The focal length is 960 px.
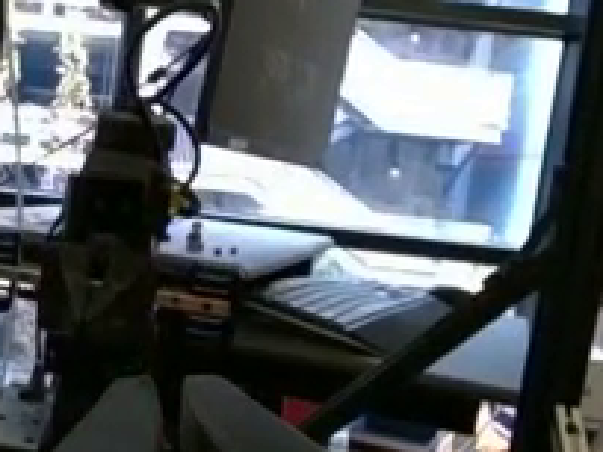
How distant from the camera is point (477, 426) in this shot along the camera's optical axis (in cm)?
108.2

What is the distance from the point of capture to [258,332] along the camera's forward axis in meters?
1.153

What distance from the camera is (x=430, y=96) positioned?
3699mm

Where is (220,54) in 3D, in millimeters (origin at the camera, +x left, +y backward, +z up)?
(90, -1042, 183)

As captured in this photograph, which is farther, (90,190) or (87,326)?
(90,190)

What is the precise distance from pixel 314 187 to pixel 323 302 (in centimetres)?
243.0

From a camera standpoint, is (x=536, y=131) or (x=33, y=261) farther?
(x=536, y=131)

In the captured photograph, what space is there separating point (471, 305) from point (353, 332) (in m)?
0.355

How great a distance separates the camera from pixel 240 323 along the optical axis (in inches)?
46.02

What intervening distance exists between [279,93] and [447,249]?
8.367 ft

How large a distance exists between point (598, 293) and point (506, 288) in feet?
0.215

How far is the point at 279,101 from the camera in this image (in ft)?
4.261

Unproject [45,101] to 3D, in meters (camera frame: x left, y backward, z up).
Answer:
(0.842, -3.101, 0.416)

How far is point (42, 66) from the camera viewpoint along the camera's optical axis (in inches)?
121.44

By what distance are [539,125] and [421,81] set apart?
0.468m

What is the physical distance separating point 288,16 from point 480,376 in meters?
0.510

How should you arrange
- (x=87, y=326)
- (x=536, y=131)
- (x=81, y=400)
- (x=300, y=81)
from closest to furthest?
(x=87, y=326)
(x=81, y=400)
(x=300, y=81)
(x=536, y=131)

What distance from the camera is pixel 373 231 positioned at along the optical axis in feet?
12.131

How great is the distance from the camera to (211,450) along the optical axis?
8.8cm

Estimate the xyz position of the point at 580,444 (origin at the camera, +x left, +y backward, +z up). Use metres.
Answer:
(-0.202, -0.788, -0.166)

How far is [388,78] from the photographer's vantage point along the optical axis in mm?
3652

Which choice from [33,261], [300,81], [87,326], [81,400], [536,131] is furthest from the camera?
[536,131]

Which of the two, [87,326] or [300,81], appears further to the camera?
[300,81]
